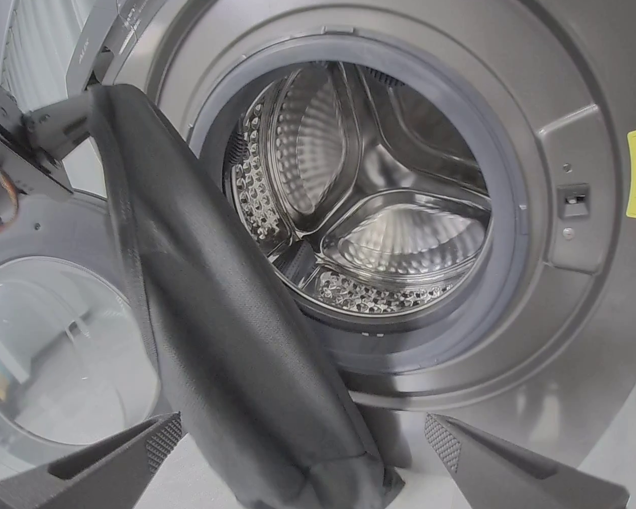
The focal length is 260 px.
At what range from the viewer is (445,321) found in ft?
0.809

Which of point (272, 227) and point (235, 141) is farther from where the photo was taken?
point (272, 227)

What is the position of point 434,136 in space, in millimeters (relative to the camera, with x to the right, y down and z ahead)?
(188, -192, 393)

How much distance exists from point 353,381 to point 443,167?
363 millimetres

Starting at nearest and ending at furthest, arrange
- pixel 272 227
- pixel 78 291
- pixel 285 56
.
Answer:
pixel 285 56 < pixel 78 291 < pixel 272 227

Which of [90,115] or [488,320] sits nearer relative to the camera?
[90,115]

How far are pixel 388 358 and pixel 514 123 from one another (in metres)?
0.236

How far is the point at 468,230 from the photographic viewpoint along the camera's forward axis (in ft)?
1.498

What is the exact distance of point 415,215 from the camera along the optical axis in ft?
1.575

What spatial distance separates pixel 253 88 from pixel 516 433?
1.453 ft

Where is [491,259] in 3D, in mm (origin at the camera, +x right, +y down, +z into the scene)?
(126, 1, 172)

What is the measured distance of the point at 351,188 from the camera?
502 mm

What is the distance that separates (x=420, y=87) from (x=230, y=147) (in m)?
0.210

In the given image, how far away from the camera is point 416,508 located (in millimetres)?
311

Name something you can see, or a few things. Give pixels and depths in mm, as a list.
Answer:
- drum (379, 241): 528 mm

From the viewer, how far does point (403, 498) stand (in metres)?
0.335

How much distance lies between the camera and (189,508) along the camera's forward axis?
39.6 centimetres

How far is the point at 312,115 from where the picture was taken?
461mm
